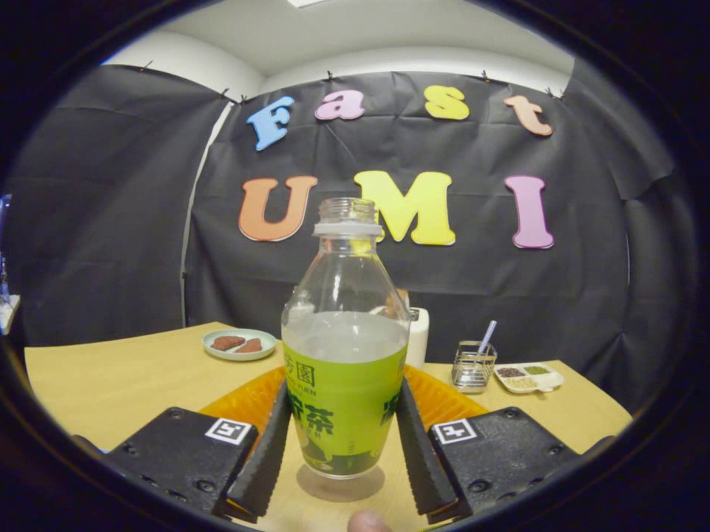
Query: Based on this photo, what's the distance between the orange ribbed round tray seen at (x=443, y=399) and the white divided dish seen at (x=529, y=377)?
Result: Approx. 0.50 meters
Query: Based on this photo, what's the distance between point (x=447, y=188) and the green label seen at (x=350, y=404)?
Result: Approx. 0.74 meters
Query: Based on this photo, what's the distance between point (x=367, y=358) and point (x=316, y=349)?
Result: Approx. 0.02 meters
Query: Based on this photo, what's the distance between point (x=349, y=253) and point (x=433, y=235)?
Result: Approx. 0.62 meters
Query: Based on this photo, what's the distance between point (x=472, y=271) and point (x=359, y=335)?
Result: Approx. 0.64 meters
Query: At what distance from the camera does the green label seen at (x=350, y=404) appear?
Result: Approx. 0.09 meters
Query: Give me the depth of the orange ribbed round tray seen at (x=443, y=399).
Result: Approx. 0.09 meters
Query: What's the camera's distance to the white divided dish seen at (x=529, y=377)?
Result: Approx. 0.37 meters
